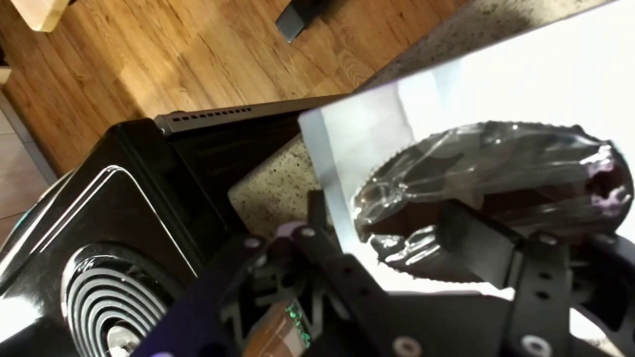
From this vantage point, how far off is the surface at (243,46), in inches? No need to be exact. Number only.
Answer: 51
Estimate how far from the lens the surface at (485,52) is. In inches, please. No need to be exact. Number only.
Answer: 5
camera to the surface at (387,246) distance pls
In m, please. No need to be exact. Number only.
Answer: 0.16
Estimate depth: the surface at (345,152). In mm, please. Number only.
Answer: 154
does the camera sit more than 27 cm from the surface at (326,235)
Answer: no
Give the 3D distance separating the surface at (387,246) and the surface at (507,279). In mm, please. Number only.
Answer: 68
